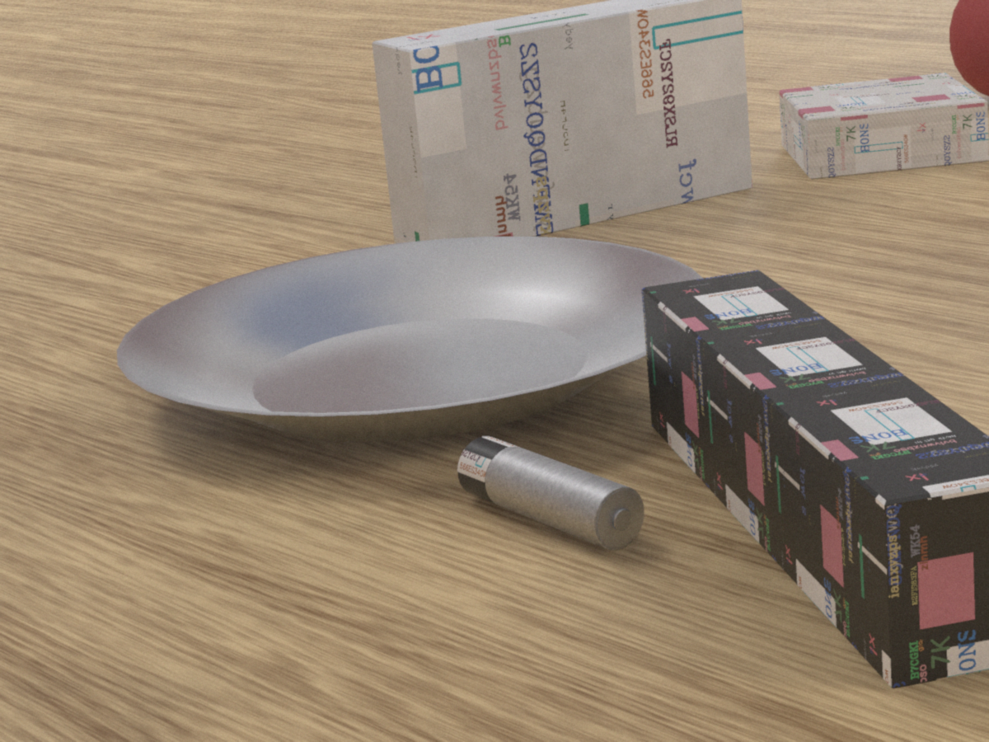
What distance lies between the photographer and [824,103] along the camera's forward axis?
0.997m

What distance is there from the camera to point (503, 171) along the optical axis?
910 millimetres

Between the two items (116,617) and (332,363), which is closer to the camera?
(116,617)

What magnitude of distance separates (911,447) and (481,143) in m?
0.424

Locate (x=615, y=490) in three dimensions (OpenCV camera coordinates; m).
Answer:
(0.033, 0.033, 0.580)

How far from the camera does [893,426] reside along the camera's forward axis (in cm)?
52.2

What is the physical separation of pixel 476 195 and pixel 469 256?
0.277 ft

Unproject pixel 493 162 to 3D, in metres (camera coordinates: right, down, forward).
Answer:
(-0.001, -0.090, 0.906)

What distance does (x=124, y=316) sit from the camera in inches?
34.03

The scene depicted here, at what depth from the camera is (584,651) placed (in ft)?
1.727

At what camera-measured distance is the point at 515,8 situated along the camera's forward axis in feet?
5.200

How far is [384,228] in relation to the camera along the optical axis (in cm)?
96.6

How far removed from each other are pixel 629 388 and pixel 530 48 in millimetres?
237

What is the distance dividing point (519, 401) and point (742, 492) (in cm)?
10.0

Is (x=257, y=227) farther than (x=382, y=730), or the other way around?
(x=257, y=227)

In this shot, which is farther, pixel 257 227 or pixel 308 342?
pixel 257 227

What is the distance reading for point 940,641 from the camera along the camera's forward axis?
490 mm
